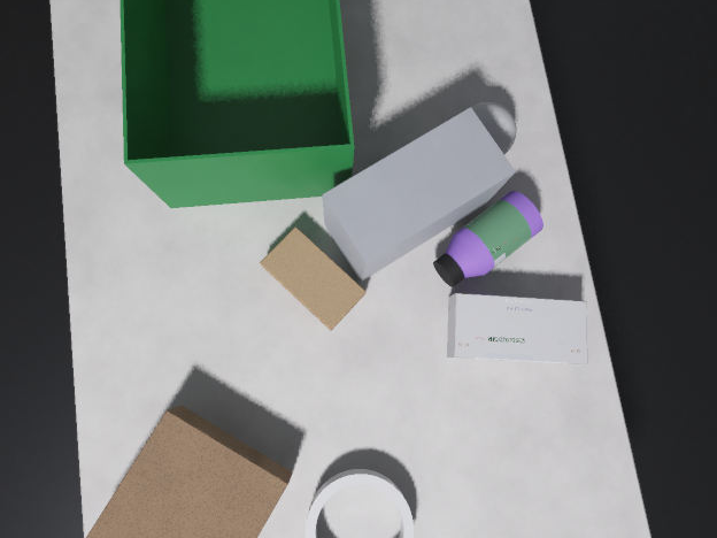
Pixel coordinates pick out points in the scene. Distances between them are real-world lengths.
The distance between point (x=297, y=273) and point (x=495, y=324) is 187 mm.
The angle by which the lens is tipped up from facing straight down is 10 degrees.
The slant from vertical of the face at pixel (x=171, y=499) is 90 degrees.
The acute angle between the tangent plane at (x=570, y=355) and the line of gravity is 90 degrees.
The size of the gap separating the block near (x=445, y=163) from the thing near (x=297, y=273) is 7 mm.
